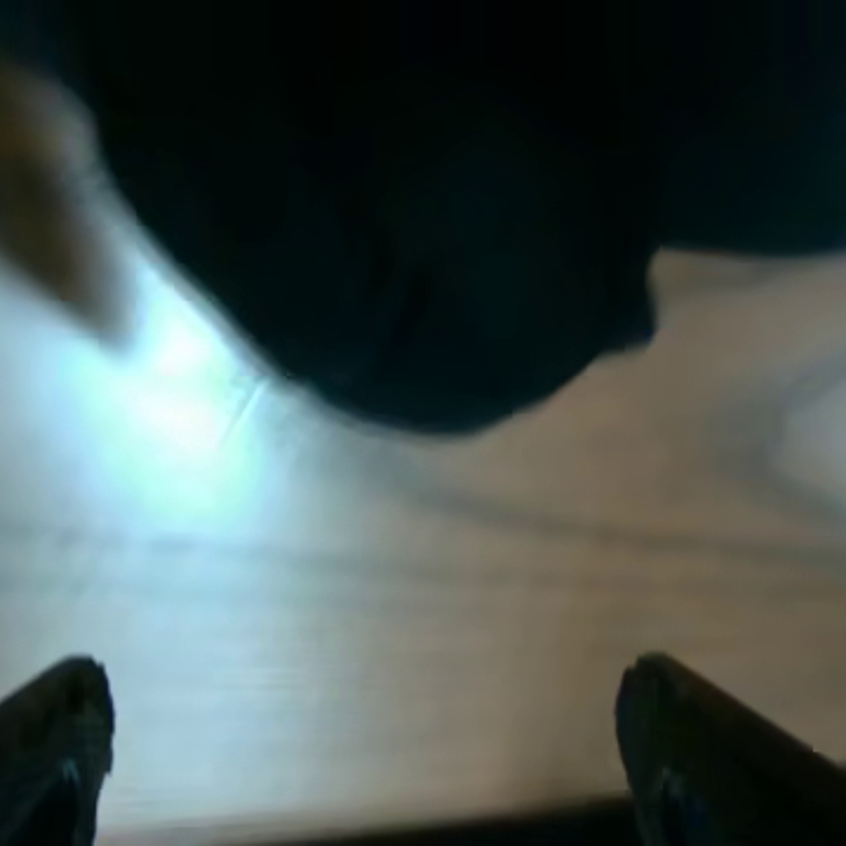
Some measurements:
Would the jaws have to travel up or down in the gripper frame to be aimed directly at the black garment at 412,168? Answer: up
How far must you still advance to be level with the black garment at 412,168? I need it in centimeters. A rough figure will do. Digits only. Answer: 5
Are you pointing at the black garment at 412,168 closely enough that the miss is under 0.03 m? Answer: no
